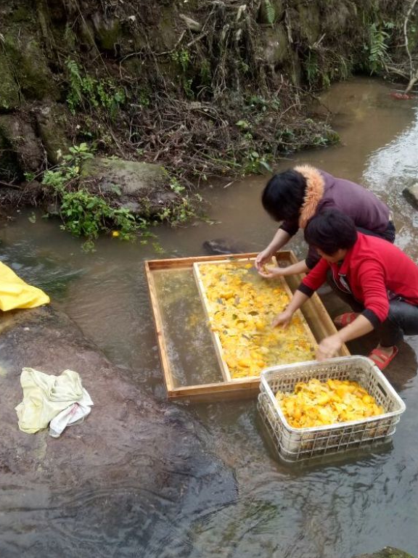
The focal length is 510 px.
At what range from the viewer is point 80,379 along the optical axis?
3.73 meters

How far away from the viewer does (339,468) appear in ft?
11.2

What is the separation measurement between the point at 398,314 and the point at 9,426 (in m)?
2.98

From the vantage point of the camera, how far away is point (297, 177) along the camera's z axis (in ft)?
12.8

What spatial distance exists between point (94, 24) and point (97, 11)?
16 cm

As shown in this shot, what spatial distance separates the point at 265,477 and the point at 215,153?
17.0 feet

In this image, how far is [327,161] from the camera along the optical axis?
795 centimetres

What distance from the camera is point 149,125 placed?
7415 millimetres

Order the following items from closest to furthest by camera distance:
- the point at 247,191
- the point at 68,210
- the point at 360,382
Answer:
the point at 360,382, the point at 68,210, the point at 247,191

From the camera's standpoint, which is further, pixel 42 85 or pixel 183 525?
pixel 42 85

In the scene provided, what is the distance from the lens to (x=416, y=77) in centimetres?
1064

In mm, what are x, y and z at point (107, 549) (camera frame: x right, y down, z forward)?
(-584, 1550, 2872)

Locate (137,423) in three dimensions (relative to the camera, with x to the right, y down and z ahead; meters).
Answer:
(-0.49, 0.99, 3.48)

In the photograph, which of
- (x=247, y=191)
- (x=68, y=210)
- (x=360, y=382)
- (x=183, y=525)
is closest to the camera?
(x=183, y=525)

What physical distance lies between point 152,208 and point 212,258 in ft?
4.61

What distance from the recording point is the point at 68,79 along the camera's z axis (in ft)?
22.3

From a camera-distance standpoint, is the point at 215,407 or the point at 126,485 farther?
the point at 215,407

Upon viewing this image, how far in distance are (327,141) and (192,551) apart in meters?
6.99

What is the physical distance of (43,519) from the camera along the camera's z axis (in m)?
2.97

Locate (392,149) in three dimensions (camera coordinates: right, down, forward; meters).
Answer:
(3.04, -2.15, 8.51)

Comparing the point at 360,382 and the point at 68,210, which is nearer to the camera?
the point at 360,382

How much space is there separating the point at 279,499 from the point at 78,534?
1.25 meters

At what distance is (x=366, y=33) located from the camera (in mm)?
11528
